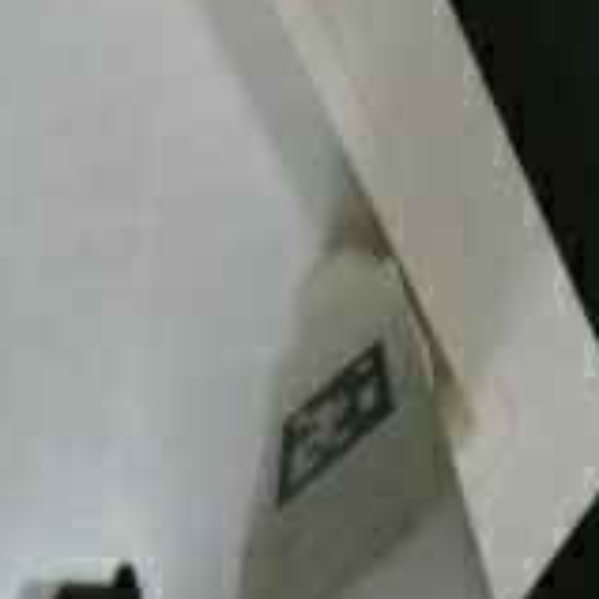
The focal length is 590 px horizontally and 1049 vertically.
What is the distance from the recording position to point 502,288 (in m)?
0.128

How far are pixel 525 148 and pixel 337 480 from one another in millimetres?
91

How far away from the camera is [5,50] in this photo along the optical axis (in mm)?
149

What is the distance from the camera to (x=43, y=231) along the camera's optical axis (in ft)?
0.508

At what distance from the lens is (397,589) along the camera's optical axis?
69 mm

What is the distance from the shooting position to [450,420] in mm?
135

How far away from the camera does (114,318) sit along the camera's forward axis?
15.8cm

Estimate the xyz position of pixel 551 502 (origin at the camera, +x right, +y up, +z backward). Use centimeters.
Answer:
(5.9, -2.7, -13.6)

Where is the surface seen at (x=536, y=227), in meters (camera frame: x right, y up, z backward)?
(0.052, 0.009, -0.126)

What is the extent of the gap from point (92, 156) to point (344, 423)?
0.284 ft

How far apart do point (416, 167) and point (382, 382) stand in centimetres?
3.8

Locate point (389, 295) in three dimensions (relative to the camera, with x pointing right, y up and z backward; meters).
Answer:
(0.018, 0.000, -0.120)

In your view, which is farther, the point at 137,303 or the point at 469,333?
the point at 137,303

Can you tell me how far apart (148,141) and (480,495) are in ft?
0.307

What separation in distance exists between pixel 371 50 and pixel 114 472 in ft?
0.308

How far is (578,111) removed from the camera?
148 millimetres

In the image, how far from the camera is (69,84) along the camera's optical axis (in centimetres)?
15.0

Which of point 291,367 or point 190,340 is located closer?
point 291,367

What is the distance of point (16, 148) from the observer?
5.98 inches

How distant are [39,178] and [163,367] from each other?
0.129 ft
